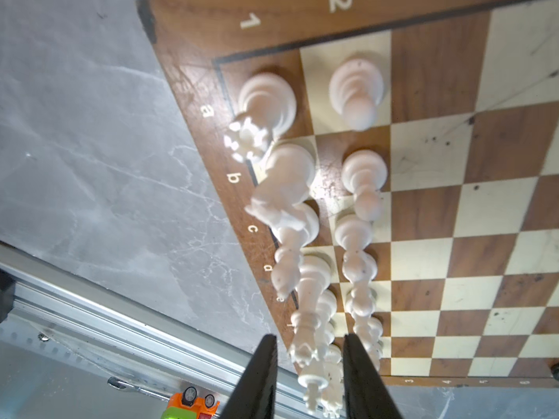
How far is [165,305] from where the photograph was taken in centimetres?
20.8

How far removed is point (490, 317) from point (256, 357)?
0.130 m

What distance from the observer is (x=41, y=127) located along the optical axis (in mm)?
130

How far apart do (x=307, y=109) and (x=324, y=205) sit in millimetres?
38

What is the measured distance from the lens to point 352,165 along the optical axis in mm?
87

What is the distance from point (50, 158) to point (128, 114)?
0.176 feet

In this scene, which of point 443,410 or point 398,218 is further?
point 443,410

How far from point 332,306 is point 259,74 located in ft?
0.351

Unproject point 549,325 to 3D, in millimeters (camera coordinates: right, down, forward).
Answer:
(145, 59, 129)

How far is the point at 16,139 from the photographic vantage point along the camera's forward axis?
13.7 cm

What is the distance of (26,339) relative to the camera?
283mm

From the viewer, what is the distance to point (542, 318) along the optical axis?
0.126 m

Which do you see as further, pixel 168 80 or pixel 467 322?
pixel 467 322

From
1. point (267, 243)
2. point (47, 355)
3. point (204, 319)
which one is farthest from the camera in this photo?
point (47, 355)

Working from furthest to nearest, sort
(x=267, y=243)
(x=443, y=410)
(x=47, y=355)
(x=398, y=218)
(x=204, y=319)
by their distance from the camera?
(x=47, y=355) > (x=443, y=410) > (x=204, y=319) > (x=267, y=243) > (x=398, y=218)

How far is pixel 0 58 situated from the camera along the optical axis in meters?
0.114

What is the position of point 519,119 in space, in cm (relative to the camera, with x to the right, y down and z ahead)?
(7.5, -2.7, 7.4)

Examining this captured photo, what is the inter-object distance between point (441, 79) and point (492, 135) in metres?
0.026

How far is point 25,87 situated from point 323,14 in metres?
0.126

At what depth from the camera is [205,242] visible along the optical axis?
0.158 metres

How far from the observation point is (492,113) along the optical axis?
2.92 inches

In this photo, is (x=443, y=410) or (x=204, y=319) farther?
(x=443, y=410)

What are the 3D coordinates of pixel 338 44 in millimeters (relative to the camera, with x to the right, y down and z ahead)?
(17, -44, 72)
